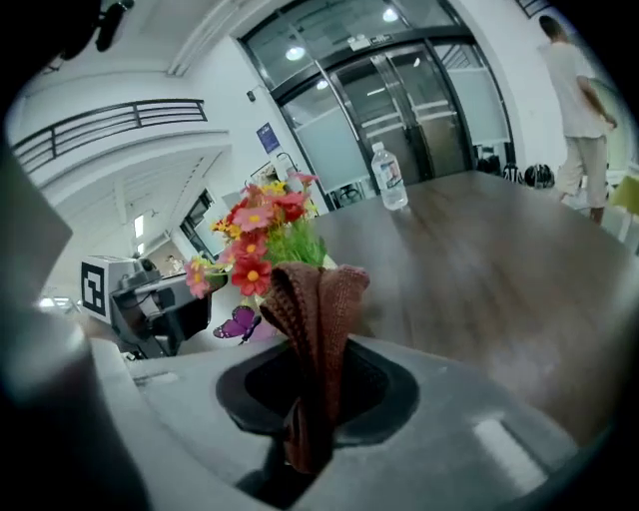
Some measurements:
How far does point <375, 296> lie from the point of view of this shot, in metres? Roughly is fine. roughly 0.20 metres
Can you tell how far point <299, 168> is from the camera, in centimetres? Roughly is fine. roughly 207 centimetres
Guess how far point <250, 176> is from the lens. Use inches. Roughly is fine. roughly 95 inches
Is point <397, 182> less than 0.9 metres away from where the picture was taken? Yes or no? yes
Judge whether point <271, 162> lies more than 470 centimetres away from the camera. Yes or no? no
